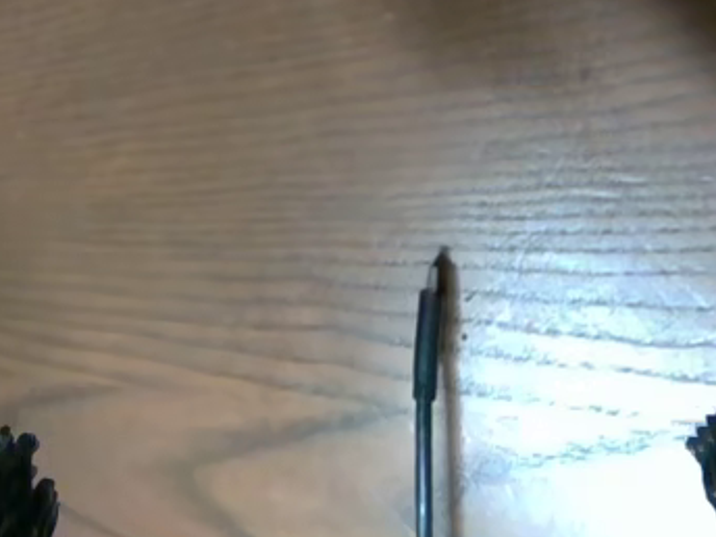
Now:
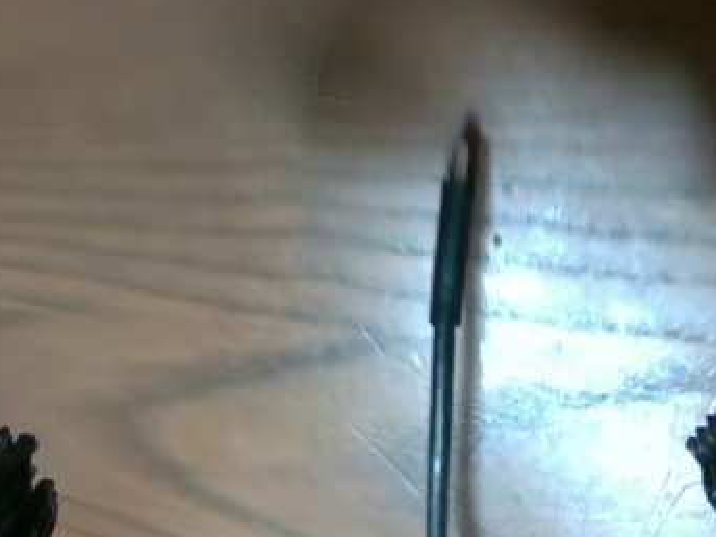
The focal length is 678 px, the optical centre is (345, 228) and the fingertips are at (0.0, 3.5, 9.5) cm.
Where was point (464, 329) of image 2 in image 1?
[444, 404]
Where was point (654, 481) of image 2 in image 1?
[596, 527]
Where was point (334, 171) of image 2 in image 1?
[347, 284]
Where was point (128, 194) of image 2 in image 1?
[195, 296]
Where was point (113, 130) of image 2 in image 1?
[185, 248]
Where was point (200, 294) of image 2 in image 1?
[248, 374]
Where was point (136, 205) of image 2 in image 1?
[201, 304]
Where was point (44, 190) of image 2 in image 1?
[133, 292]
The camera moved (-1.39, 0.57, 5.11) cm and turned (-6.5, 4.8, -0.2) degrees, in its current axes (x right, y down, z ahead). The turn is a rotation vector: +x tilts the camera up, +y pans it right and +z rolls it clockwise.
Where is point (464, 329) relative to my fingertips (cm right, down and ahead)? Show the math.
Same point in image 1: (444, 404)
Lens distortion: small
With the camera's turn undone = (444, 404) rotated by (6.5, -4.8, 0.2) degrees = (384, 323)
Parallax in x = 384 − 464 = -80 px
Pixels from centre = 384 − 345 = 39 px
Depth = (focal length × move right − pixels from centre × move ahead) ÷ parallax = (678 × (-1.39) − 39 × 5.11) ÷ (-80) = (-942.42 − 199.29) ÷ (-80) = -1141.71 ÷ (-80) = 14.3 cm
Right of the camera = (x − centre x) × depth ÷ focal length = (464 − 345) × 14.3 ÷ 678 = 2.5 cm
Down from the camera = (y − centre y) × depth ÷ focal length = (329 − 228) × 14.3 ÷ 678 = 2.1 cm
From the fingertips = (right, down, depth) − fingertips = (2.5, 2.1, 14.3) − (0.0, 3.5, 9.5) = (2.5, -1.4, 4.8) cm
Between the fingers? no
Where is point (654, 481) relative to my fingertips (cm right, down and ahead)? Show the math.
Same point in image 1: (596, 527)
Lens distortion: small
With the camera's turn undone = (596, 527) rotated by (6.5, -4.8, 0.2) degrees = (524, 433)
Parallax in x = 524 − 654 = -130 px
Pixels from centre = 524 − 345 = 179 px
Depth = (focal length × move right − pixels from centre × move ahead) ÷ parallax = (678 × (-1.39) − 179 × 5.11) ÷ (-130) = (-942.42 − 914.69) ÷ (-130) = -1857.11 ÷ (-130) = 14.3 cm
Right of the camera = (x − centre x) × depth ÷ focal length = (654 − 345) × 14.3 ÷ 678 = 6.5 cm
Down from the camera = (y − centre y) × depth ÷ focal length = (481 − 228) × 14.3 ÷ 678 = 5.3 cm
From the fingertips = (right, down, depth) − fingertips = (6.5, 5.3, 14.3) − (0.0, 3.5, 9.5) = (6.5, 1.8, 4.8) cm
Between the fingers? no
